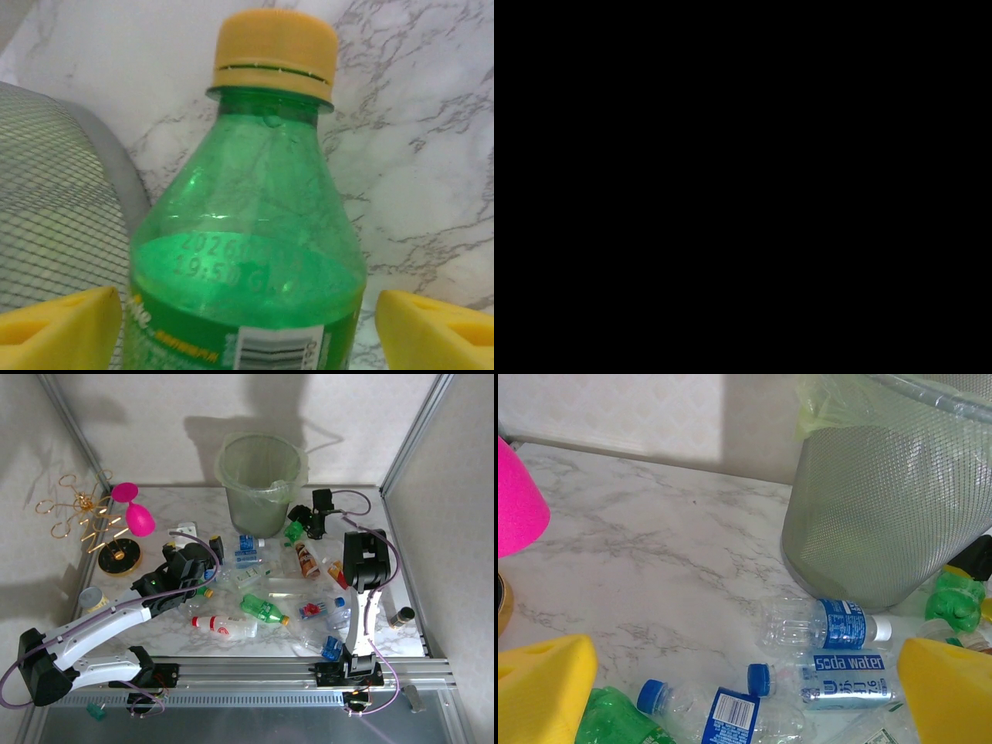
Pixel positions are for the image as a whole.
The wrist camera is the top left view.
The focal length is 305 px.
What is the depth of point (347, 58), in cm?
9.8
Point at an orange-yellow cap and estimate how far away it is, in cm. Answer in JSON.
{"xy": [275, 47], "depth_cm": 6.4}
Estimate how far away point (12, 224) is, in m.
0.102
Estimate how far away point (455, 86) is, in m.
0.083
